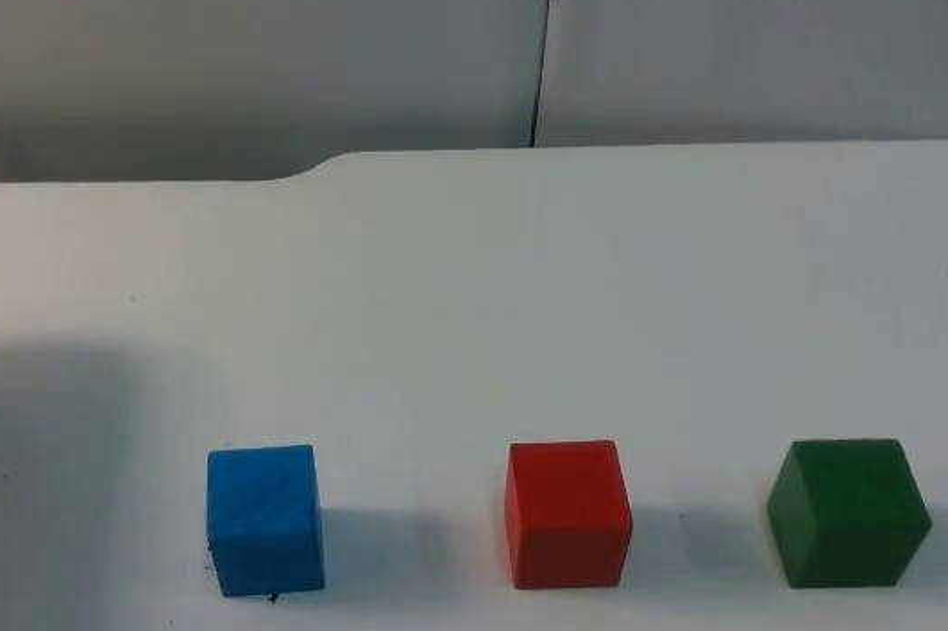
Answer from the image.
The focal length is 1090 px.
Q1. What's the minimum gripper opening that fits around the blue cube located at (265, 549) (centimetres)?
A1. 4.6 cm

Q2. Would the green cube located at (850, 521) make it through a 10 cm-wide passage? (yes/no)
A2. Yes

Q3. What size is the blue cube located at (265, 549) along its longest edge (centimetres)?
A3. 6.5 cm

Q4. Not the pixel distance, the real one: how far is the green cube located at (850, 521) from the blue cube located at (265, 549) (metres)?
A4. 0.241 m

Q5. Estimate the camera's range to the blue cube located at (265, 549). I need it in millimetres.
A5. 461 mm

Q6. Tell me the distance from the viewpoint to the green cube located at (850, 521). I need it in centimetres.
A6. 45.0 cm

